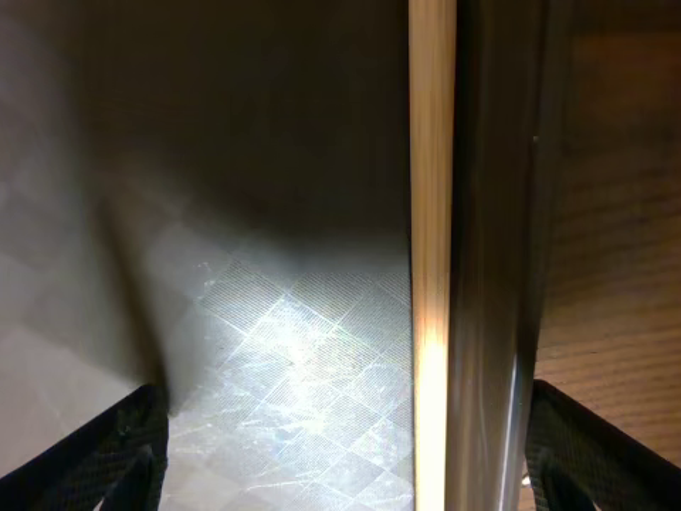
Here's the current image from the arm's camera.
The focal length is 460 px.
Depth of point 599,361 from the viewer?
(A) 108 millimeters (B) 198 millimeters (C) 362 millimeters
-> A
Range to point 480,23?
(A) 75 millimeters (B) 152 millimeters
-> A
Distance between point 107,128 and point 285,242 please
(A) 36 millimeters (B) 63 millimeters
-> A
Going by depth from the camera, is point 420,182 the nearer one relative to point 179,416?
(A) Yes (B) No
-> A
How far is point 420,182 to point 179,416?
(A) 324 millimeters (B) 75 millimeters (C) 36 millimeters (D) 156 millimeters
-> B
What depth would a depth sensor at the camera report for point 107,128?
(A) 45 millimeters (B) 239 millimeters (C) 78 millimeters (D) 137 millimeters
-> C
